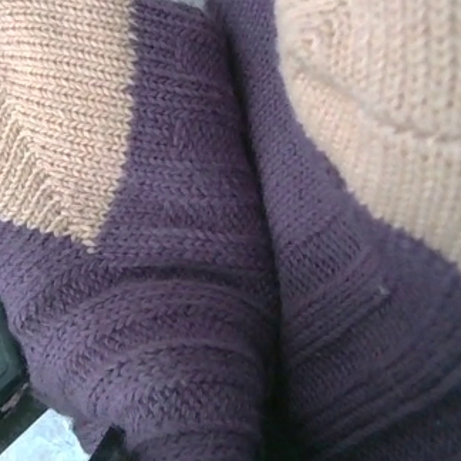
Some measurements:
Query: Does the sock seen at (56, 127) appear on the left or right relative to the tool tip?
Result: Left.
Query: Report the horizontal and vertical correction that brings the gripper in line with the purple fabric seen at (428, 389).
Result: 1.1 inches right, then 1.0 inches up.
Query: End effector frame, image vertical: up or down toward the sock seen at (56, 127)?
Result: Up.
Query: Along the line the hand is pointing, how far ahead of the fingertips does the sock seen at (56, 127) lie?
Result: 0.4 inches.
